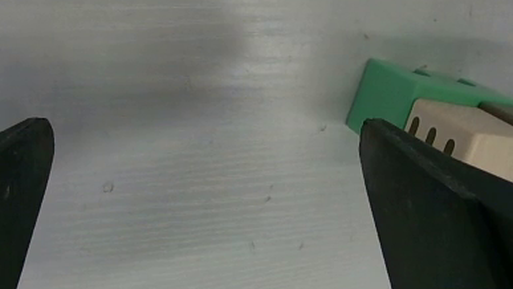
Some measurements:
Query: How far from the tips of my gripper is the green block near (390, 88)? Reply in plain English.
Result: The gap from the gripper tips to the green block near (390, 88) is around 79 mm.
Query: How far ahead of your fingertips is the cube near (469, 134), counting only the way the gripper faces? Reply in plain English.
Result: The approach depth from the fingertips to the cube near (469, 134) is about 7 mm.
Query: Operator check: the cube near (469, 134) left or right of TCP? Reply in plain English.
Result: The cube near (469, 134) lies to the gripper's right.
